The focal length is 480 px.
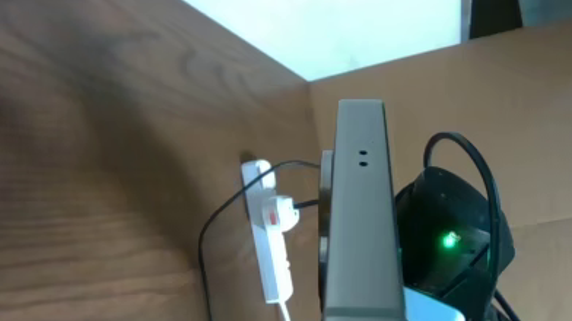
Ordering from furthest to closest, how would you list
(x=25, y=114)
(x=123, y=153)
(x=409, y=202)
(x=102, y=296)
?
(x=123, y=153) > (x=102, y=296) > (x=25, y=114) > (x=409, y=202)

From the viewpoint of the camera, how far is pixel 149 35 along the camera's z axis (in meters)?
0.55

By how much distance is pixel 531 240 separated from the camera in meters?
0.92

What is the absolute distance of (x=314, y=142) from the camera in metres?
1.07

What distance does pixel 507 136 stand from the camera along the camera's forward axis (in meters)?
0.94

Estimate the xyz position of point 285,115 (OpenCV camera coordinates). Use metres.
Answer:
(0.002, -0.085, 0.930)

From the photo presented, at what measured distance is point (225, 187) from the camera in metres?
0.64

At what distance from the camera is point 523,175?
3.039 feet

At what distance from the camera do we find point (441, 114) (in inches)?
39.25

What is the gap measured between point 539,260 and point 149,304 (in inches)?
31.25

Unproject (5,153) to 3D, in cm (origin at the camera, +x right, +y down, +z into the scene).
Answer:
(-19.0, -0.4, 35.4)

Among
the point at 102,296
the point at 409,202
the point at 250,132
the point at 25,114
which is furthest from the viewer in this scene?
the point at 250,132

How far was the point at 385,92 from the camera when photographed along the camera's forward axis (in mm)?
1048

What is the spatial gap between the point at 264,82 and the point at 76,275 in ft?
1.79

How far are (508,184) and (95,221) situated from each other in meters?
0.81

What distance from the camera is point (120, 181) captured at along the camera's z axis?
0.46 m

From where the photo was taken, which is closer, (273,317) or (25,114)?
(25,114)

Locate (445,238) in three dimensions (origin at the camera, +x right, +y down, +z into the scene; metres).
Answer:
(0.087, 0.042, 0.248)

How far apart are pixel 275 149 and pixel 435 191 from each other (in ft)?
1.94

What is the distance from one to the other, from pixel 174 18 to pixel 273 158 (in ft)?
0.97

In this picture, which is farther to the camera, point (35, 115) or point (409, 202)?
point (35, 115)

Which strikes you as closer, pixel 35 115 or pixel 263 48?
pixel 35 115

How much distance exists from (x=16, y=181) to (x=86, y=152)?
0.242 feet
